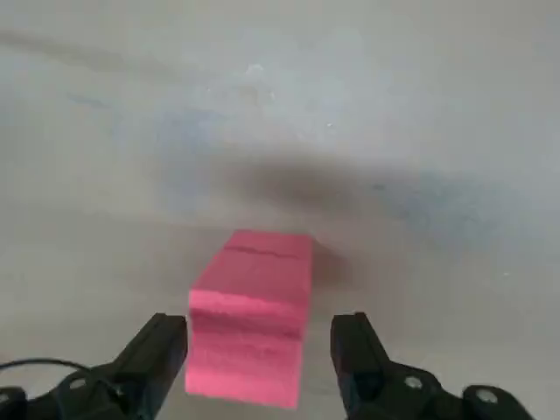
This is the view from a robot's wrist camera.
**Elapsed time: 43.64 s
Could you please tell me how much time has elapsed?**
The elapsed time is 43.64 s.

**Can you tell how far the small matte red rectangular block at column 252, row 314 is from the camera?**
159 millimetres.

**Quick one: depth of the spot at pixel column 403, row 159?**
260 millimetres.

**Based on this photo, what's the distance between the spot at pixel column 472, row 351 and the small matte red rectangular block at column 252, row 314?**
235 millimetres.

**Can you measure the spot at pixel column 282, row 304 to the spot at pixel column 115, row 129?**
205 millimetres.

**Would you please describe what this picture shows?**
A pink block sits between two black gripper fingers above a pale, smudged surface.

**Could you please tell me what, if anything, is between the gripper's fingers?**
A pink block.

